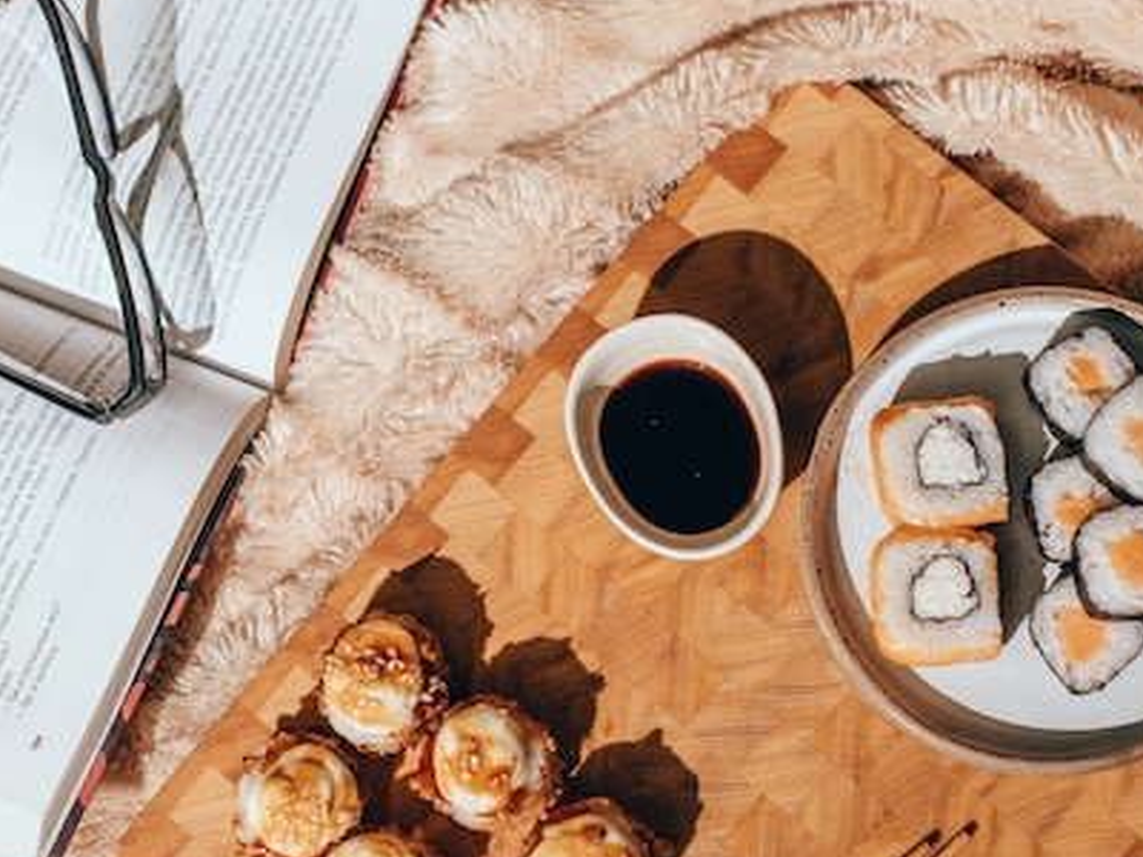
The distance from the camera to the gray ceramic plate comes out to 0.632 meters.
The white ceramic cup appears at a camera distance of 0.637 meters.
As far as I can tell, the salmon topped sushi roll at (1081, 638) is 0.618 meters from the camera.
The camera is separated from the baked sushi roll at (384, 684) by 0.627 meters.
